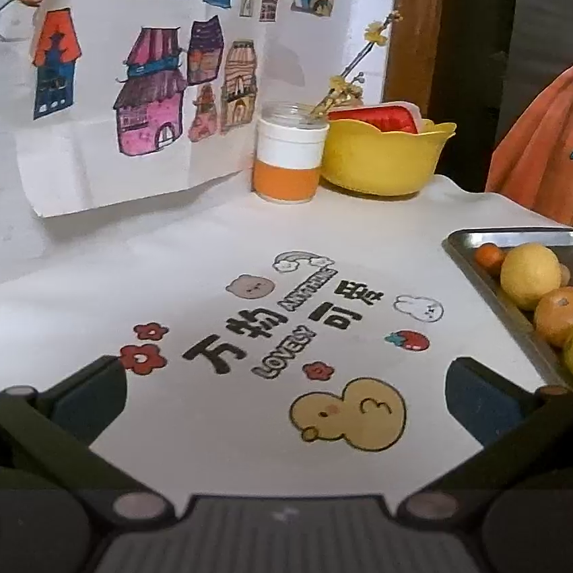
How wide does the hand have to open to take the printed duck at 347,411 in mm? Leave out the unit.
62

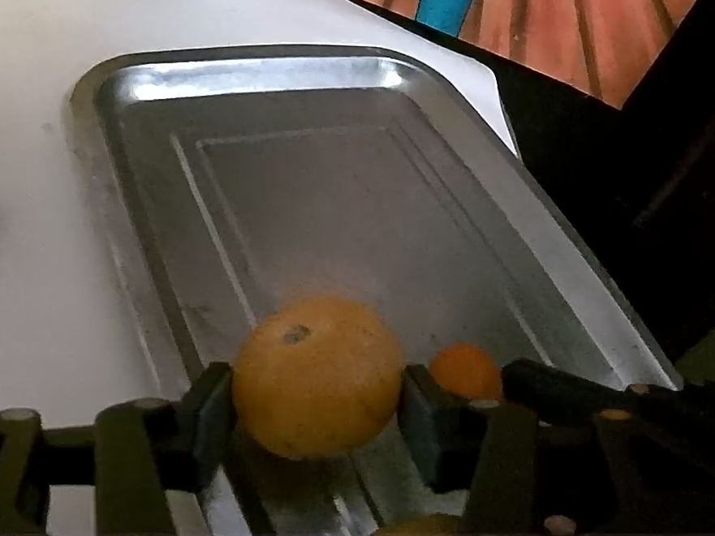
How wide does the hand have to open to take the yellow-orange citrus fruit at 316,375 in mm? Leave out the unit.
40

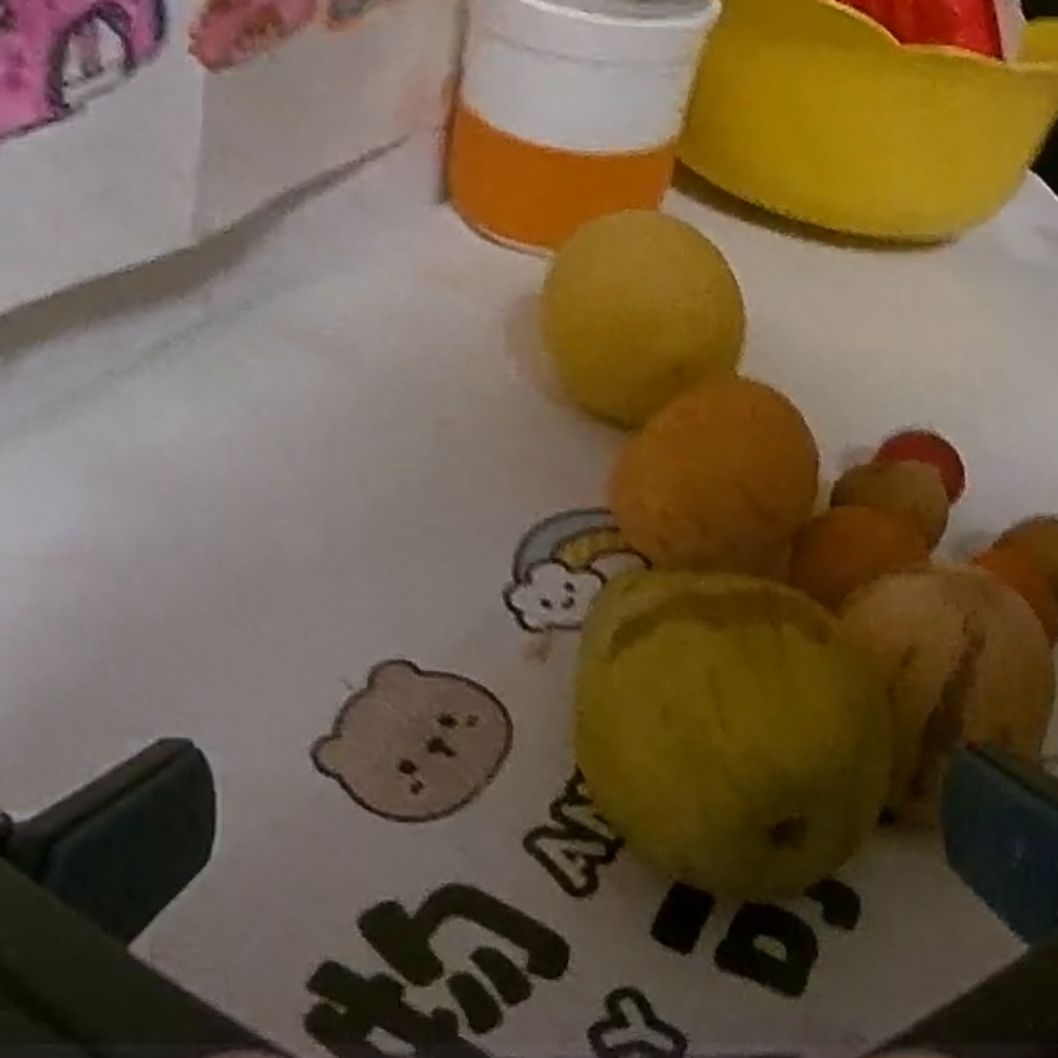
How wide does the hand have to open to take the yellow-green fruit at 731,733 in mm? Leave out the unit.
51

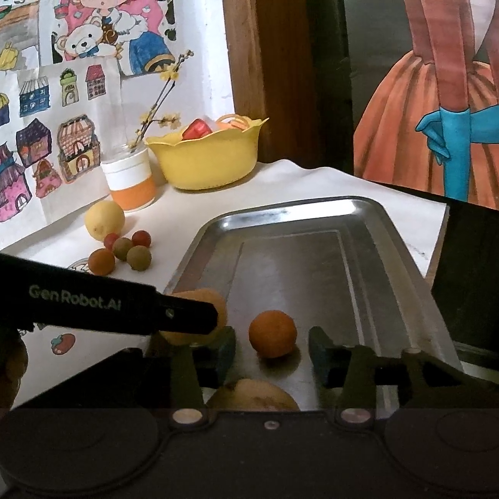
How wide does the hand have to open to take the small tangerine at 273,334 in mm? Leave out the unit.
29

